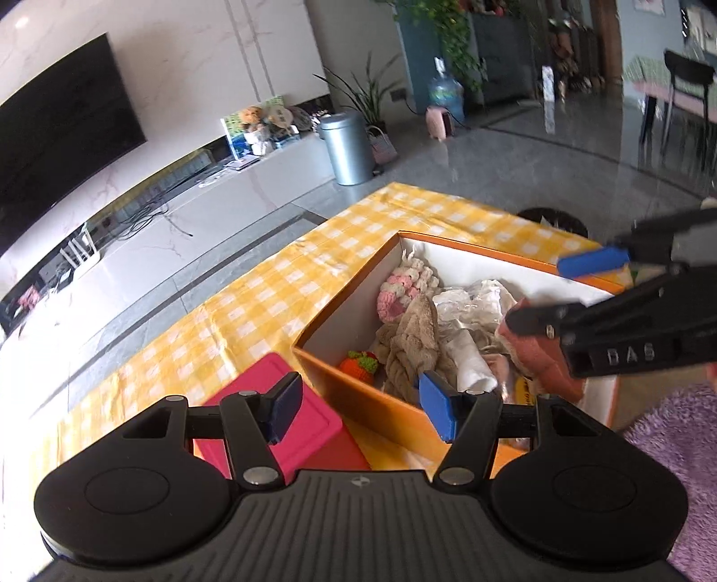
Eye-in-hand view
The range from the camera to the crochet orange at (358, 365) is 0.3 meters.
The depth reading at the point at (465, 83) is 2.2 meters.
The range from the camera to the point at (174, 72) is 1.2 meters.
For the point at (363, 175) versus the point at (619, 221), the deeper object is the point at (363, 175).
